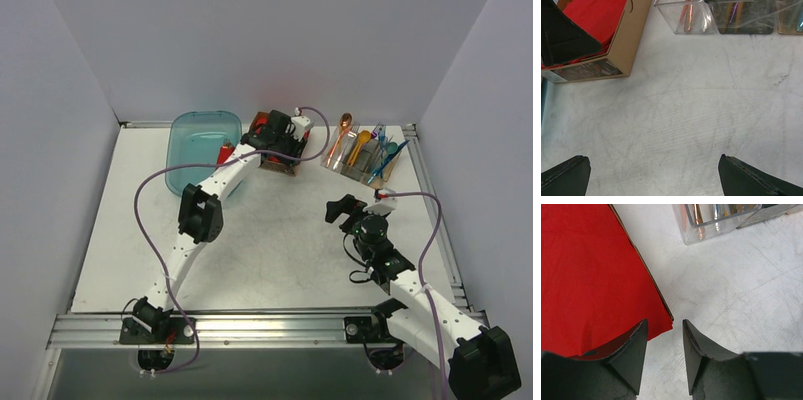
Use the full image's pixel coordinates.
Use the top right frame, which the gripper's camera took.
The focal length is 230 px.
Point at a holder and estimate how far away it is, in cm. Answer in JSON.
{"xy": [725, 16], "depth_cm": 29.8}
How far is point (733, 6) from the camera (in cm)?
27.5
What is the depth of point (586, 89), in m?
0.441
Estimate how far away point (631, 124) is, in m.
0.354
